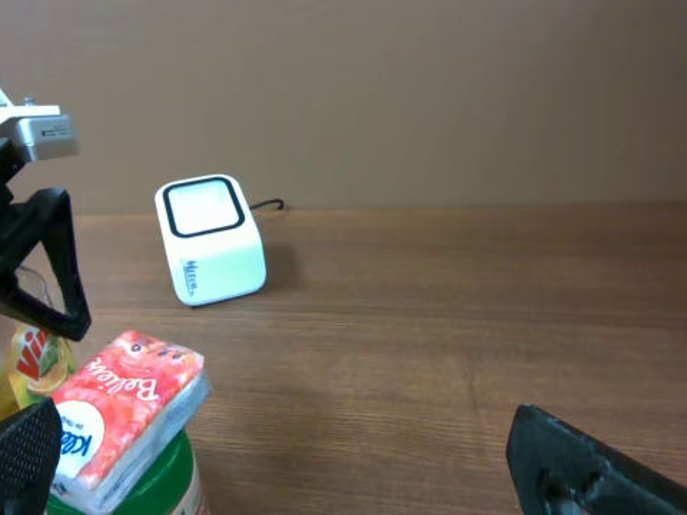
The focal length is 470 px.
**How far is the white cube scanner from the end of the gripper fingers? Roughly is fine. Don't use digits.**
Thirty-five centimetres.

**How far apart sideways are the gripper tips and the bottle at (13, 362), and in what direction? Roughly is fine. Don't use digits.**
Left by fourteen centimetres.

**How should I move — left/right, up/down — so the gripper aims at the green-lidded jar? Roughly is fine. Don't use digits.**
Left by five centimetres; down by ten centimetres.

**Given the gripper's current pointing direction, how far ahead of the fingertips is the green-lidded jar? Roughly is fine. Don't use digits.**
Six centimetres.

